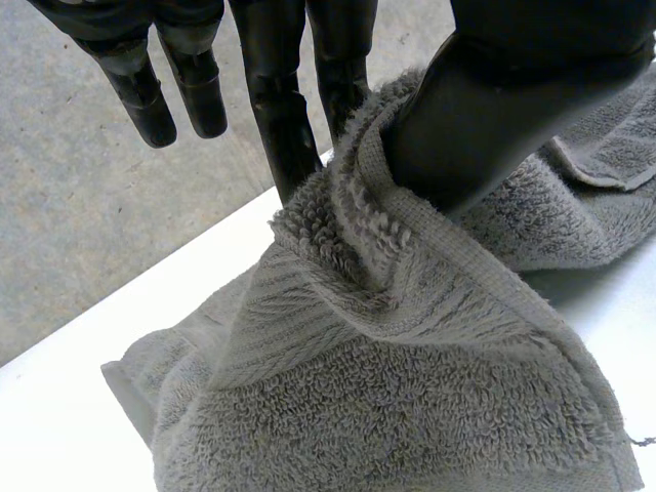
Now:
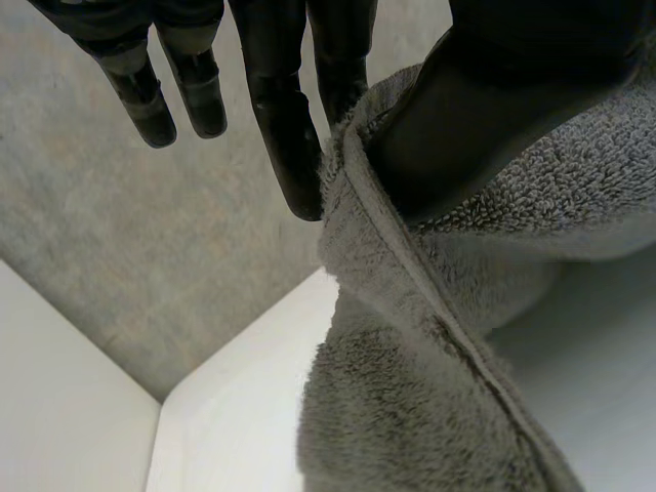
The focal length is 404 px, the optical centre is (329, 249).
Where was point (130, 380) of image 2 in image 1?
out of view
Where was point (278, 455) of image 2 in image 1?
[45, 479]
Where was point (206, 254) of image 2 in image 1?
[14, 229]
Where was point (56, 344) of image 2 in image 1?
out of view
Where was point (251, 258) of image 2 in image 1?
[79, 239]
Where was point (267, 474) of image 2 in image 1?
out of view
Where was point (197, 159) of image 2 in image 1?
[6, 107]
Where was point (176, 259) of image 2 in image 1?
out of view
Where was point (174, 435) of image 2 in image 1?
out of view
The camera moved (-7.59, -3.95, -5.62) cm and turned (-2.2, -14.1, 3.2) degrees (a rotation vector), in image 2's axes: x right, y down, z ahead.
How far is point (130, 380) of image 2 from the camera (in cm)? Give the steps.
Same point in image 1: out of view, so can't triangulate
Depth ≈ 67.5 cm
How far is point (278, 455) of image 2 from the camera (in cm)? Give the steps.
Same point in image 1: (45, 479)
Lens distortion: small
With the camera's turn undone = (45, 479) rotated by (2.2, 14.1, -3.2) degrees = (188, 444)
Shift in x = 188 - 278 = -90 px
Pixels from centre = 188 - 329 = -141 px
Depth = (focal length · move right - pixels from centre · move ahead) / shift = (404 · (-7.59) - (-141) · (-5.62)) / (-90) = (-3066.36 - 792.42) / (-90) = -3858.78 / (-90) = 42.9 cm
